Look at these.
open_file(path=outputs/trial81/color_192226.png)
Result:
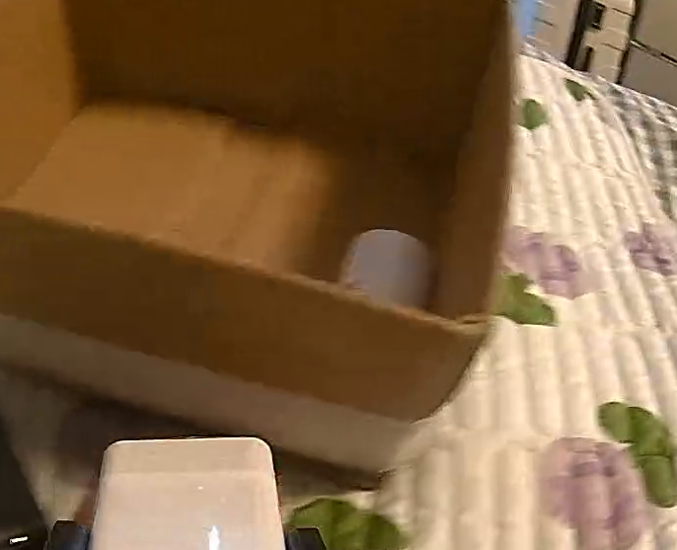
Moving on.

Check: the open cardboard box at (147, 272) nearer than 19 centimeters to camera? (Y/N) Y
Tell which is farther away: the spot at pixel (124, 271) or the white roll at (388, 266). the white roll at (388, 266)
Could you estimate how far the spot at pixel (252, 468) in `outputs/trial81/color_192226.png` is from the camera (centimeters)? 12.1 centimeters
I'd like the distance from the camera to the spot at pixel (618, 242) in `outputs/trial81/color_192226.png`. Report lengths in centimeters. 29.4 centimeters
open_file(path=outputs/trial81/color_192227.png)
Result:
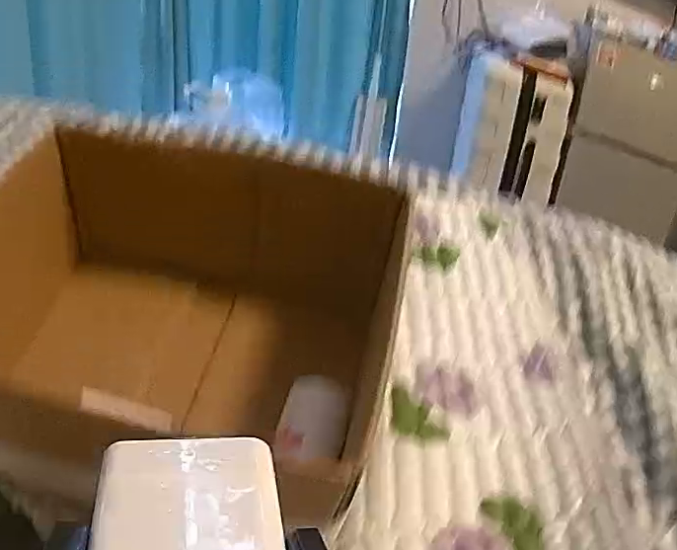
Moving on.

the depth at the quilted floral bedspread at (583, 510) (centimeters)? 27.2 centimeters
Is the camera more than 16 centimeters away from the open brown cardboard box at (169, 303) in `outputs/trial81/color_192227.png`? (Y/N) Y
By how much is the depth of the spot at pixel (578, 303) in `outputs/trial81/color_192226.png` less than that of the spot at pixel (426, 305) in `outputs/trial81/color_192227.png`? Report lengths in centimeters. 15.8 centimeters
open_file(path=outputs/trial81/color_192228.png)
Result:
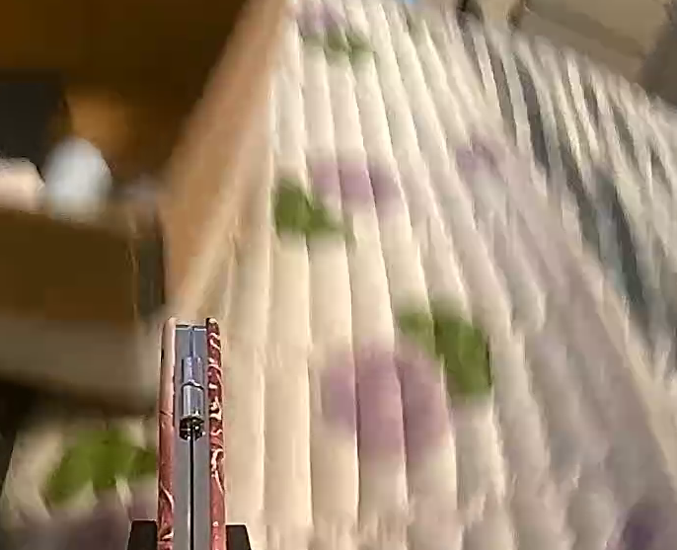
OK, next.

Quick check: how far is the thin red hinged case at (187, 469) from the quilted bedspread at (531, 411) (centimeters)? 12.8 centimeters
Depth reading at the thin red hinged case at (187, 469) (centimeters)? 8.4 centimeters
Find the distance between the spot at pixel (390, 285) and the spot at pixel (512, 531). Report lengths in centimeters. 10.7 centimeters
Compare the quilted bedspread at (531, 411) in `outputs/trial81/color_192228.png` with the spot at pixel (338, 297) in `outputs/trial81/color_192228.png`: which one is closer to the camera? the quilted bedspread at (531, 411) in `outputs/trial81/color_192228.png`
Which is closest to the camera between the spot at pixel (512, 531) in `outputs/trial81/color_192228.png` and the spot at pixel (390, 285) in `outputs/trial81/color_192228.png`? the spot at pixel (512, 531) in `outputs/trial81/color_192228.png`
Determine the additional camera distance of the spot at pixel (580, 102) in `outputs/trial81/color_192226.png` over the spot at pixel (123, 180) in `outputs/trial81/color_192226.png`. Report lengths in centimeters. 10.5 centimeters
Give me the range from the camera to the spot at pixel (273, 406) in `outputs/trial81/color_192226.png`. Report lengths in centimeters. 16.7 centimeters
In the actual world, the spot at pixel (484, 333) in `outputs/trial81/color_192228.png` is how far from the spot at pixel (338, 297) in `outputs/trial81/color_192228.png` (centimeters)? 5.5 centimeters
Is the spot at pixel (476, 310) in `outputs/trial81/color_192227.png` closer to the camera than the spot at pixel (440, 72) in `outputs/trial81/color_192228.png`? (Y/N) N
